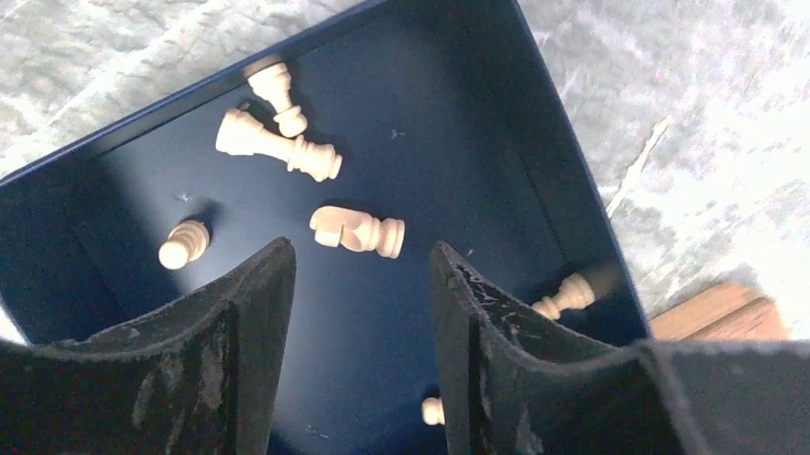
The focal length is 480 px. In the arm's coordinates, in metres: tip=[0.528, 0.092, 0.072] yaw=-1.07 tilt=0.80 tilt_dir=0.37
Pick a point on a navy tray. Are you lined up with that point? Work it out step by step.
Navy tray: at (422, 89)
Going straight down, the gripper lands at: (350, 224)
Gap right in the picture ≈ 0.031 m
Gap up in the picture ≈ 0.056 m
Picture right, in the arm's axes = (cos(yaw), sin(yaw)) = (cos(-1.07), sin(-1.07)) = (0.480, -0.877)
Picture up, in the arm's axes = (-sin(yaw), cos(yaw)) = (0.877, 0.480)
Move = gap right × picture right + gap up × picture up = 0.031 × (0.480, -0.877) + 0.056 × (0.877, 0.480) = (0.064, 0.000) m
Target = tip + move = (0.528, 0.092) + (0.064, 0.000) = (0.592, 0.092) m
Length of the move = √(0.064² + 0.000²) = 0.064 m
Lined up (within 0.02 m)? 0.064 ≥ 0.02, so no
